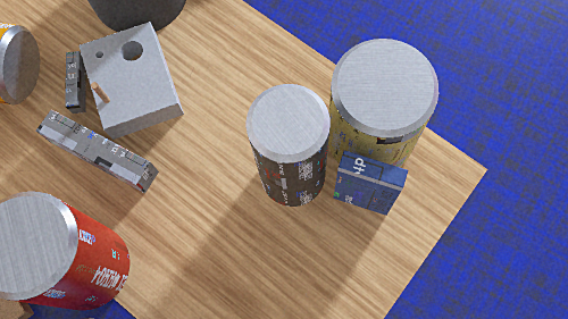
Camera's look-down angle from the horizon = 73°
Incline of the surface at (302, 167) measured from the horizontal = 90°
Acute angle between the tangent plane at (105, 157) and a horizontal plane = 0°
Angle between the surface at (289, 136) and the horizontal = 0°
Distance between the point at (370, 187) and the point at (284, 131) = 3.6 inches
